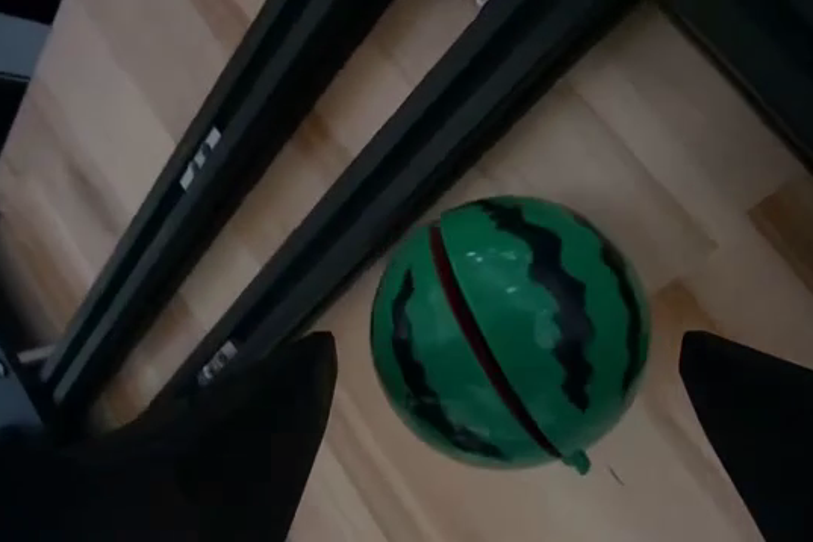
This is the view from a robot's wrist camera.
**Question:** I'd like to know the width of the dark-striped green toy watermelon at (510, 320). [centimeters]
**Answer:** 5.7 cm

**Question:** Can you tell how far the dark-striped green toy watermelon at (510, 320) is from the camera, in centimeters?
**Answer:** 8.9 cm

